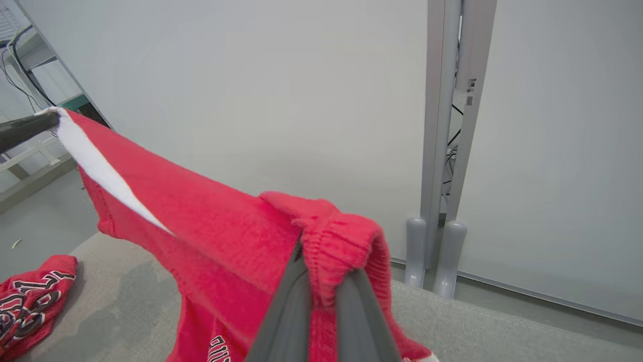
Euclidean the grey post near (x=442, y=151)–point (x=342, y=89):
0.188 metres.
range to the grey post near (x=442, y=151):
0.391 metres.
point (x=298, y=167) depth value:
0.558 metres.
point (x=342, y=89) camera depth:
0.397 metres.
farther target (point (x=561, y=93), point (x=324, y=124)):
Point (x=324, y=124).
